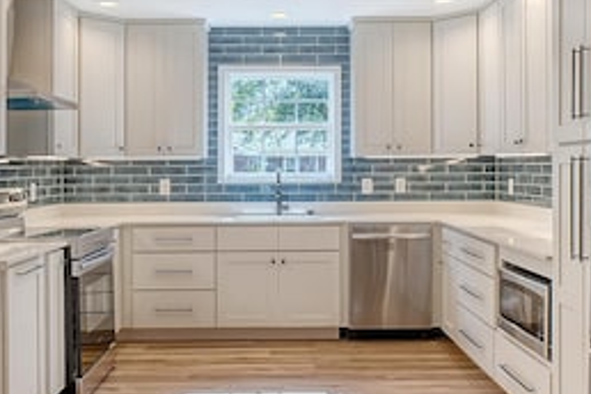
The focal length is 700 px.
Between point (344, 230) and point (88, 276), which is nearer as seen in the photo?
point (88, 276)

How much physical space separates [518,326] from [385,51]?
2.60 metres

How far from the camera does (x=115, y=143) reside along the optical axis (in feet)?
17.3

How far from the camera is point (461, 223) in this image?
192 inches

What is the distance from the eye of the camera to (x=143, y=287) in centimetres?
504

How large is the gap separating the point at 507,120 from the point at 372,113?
1197mm

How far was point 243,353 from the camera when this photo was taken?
15.6 ft

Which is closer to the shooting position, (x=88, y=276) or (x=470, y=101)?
(x=88, y=276)

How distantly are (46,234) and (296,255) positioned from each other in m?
1.78

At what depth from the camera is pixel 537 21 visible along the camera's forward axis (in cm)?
396

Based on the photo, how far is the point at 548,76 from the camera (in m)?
3.82

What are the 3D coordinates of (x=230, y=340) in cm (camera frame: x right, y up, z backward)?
(-48, -104, -512)

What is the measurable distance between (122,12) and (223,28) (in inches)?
35.5

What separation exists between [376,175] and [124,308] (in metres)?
2.22

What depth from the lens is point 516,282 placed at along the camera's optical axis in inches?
136

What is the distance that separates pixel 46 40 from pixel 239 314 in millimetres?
2294

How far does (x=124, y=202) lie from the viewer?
5.65 meters

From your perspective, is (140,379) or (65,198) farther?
(65,198)

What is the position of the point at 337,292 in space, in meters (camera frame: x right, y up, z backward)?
(0.31, -0.69, -5.09)

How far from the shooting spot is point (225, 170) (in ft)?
18.7

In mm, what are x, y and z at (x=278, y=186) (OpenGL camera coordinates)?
(-136, 87, -5564)
